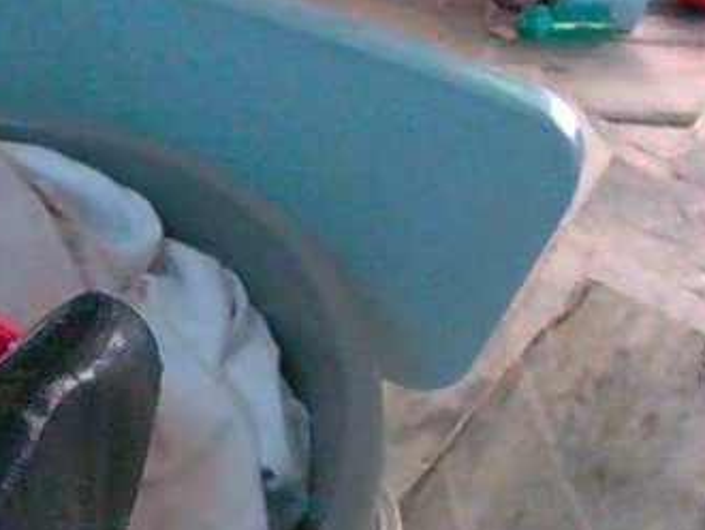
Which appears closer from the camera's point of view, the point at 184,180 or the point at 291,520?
the point at 291,520

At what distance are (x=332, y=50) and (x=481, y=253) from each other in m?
0.123

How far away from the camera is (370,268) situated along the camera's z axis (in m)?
0.458

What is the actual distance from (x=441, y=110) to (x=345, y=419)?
16.3cm

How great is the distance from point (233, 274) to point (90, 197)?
0.232 feet

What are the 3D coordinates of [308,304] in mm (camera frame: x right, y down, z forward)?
(-18, 17, 368)

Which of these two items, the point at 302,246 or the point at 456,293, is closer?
the point at 302,246

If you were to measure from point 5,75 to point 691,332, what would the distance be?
1.014 metres

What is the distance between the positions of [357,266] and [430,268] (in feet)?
0.131

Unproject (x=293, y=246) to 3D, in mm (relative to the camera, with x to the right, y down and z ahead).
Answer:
(-26, -8, 387)

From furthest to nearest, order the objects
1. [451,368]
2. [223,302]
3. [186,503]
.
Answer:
1. [451,368]
2. [223,302]
3. [186,503]

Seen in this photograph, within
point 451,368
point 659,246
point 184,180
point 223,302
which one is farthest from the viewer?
point 659,246

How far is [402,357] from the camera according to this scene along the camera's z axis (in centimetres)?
48.8

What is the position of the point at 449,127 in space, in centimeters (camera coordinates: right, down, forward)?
(4.6, -6.5, 40.8)

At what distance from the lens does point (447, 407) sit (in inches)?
41.55

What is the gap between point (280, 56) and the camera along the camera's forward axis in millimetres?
419

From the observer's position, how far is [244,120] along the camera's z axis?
1.431ft

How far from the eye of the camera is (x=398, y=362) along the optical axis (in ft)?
1.610

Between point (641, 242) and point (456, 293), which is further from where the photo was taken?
point (641, 242)

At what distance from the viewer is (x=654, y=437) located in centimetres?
106.3

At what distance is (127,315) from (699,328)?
123.4cm

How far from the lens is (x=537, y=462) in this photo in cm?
101.5

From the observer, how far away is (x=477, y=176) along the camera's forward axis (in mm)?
413
